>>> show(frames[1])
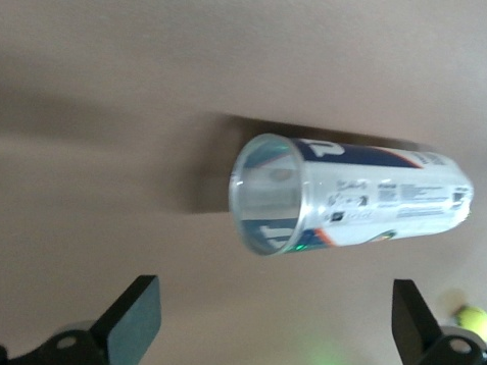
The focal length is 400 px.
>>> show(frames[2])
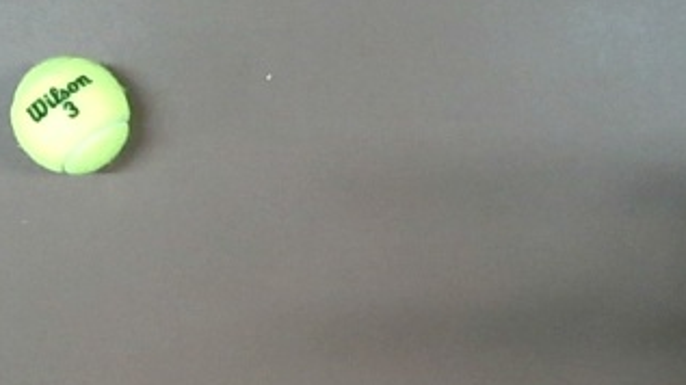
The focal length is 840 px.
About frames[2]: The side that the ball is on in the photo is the left.
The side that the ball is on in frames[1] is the right.
